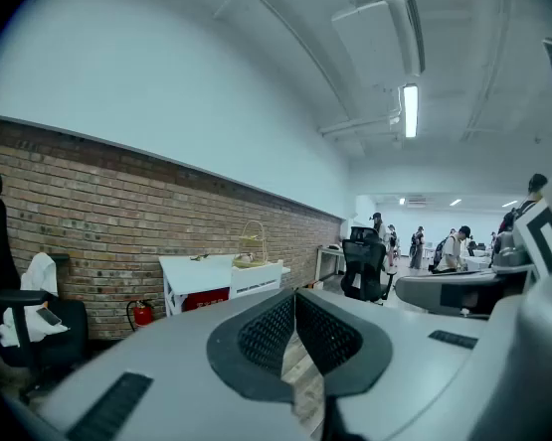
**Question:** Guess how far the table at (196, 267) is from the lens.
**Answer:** About 0.906 meters.

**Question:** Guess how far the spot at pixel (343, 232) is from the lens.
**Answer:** About 3.409 meters.

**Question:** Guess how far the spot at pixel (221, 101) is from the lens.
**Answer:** About 1.051 meters.

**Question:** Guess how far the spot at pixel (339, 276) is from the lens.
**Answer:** About 3.188 meters.

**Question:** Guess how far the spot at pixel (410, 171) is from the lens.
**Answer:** About 2.448 meters.

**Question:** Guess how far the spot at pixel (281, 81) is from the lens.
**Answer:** About 1.511 meters.

